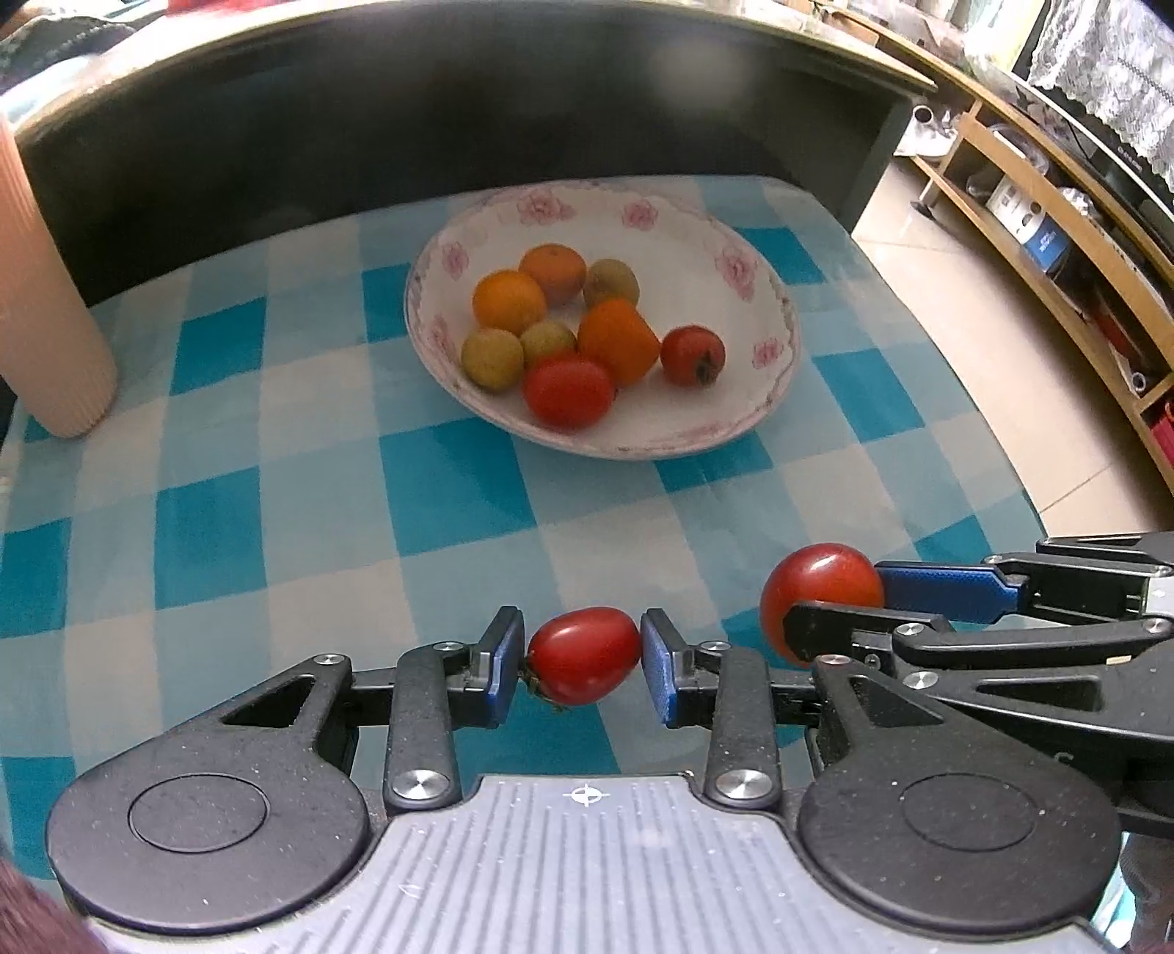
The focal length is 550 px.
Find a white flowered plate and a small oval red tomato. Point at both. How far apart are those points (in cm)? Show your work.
White flowered plate: pixel (705, 433), depth ≈ 21.2 cm
Small oval red tomato: pixel (582, 655), depth ≈ 13.8 cm
Offset in the image plane ≈ 8.2 cm
Depth offset = 21.2 − 13.8 = 7.4 cm
Distance = √(offset in the image plane² + depth offset²) = √(8.2² + 7.4²) = 11.0 cm
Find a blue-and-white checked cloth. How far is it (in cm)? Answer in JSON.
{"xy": [456, 484], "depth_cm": 21.9}
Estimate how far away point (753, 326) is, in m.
0.257
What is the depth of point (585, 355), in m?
0.220
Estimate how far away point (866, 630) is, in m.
0.134
